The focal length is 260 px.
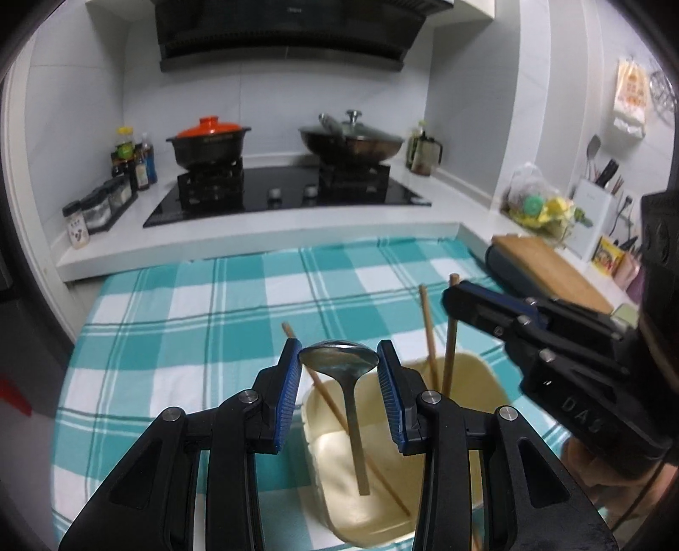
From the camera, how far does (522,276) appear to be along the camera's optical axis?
44.0 cm

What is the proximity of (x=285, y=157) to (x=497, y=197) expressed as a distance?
78.2 centimetres

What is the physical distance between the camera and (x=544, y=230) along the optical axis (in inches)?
25.28

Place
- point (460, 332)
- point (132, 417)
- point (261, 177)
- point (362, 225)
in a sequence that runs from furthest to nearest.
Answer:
point (261, 177)
point (362, 225)
point (460, 332)
point (132, 417)

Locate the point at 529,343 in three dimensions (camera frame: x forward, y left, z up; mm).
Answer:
(86, -81, -26)

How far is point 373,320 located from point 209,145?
1.876 feet

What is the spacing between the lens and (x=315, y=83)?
2.556ft

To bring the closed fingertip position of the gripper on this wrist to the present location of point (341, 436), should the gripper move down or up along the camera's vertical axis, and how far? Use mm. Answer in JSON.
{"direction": "down", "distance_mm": 136}

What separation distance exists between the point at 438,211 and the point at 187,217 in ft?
2.081

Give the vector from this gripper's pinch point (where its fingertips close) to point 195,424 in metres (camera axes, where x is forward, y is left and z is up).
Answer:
(-0.065, 0.045, -0.011)

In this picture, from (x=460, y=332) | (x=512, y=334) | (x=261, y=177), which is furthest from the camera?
(x=261, y=177)

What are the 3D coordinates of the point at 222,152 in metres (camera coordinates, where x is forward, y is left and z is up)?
(0.583, 0.302, 0.338)

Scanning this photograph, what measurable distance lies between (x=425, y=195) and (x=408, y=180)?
16.5 centimetres

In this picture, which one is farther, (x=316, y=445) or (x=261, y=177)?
(x=261, y=177)

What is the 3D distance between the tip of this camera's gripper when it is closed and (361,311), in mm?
283

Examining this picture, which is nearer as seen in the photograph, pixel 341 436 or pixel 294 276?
pixel 341 436

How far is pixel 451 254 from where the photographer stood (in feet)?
1.936

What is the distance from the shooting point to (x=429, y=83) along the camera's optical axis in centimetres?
85.2

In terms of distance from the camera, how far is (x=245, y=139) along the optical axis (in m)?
0.846

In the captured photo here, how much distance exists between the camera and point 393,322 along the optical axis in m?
0.398

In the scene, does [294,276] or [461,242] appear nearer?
[294,276]

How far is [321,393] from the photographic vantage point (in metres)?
0.177

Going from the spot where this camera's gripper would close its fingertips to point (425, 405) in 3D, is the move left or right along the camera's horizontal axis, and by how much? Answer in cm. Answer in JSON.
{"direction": "right", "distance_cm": 2.9}

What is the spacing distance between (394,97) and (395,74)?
4.37 inches

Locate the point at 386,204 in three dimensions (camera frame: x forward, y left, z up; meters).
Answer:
(0.645, -0.126, 0.195)

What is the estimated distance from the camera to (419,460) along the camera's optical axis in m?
0.228

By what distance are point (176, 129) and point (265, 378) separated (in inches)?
40.95
